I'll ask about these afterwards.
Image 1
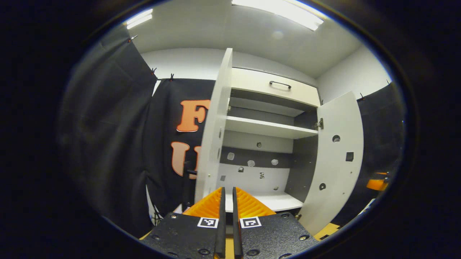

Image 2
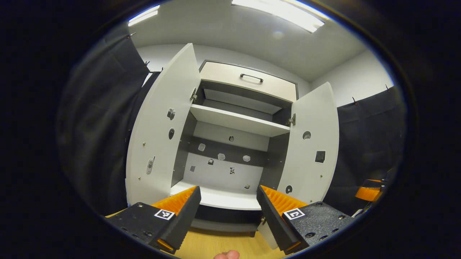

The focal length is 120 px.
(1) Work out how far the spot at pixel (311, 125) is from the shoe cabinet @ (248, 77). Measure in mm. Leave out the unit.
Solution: 161
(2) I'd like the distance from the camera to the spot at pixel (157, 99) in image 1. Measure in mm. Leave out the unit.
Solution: 347
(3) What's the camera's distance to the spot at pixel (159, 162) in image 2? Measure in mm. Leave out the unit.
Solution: 132
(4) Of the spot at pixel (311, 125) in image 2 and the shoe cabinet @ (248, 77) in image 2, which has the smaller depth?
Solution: spot at pixel (311, 125) in image 2
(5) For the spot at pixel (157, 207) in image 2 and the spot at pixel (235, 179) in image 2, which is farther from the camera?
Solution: spot at pixel (235, 179) in image 2
